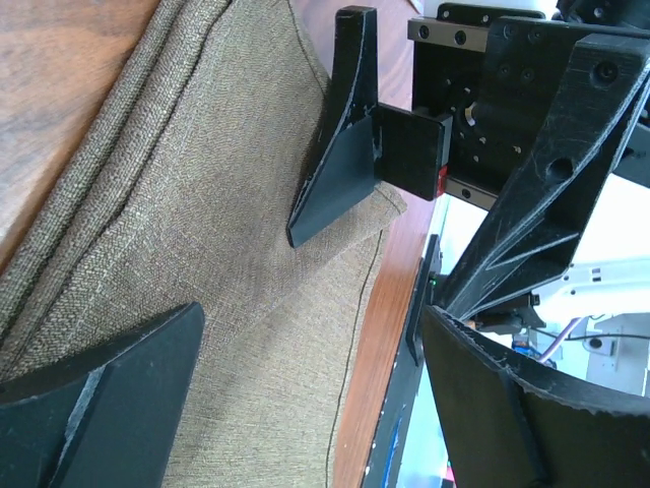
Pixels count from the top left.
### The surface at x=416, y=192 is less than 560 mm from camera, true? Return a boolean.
true

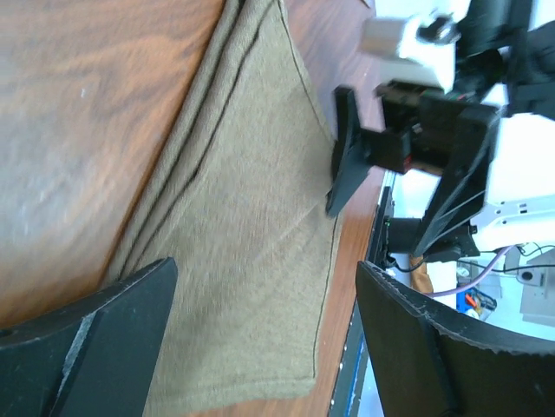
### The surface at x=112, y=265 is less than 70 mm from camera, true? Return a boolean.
false

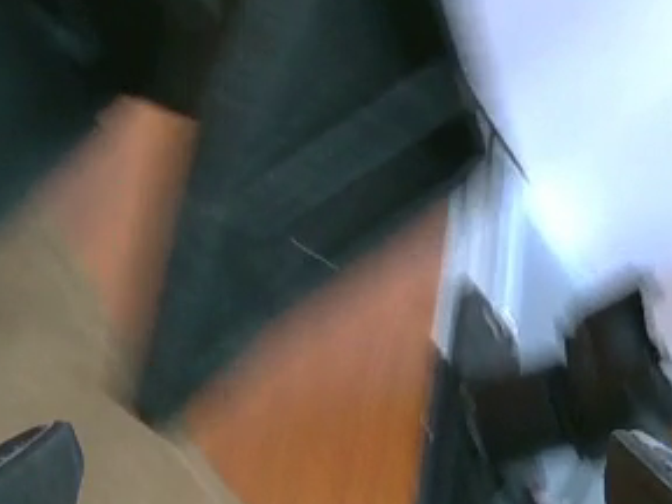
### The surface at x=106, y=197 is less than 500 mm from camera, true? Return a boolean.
true

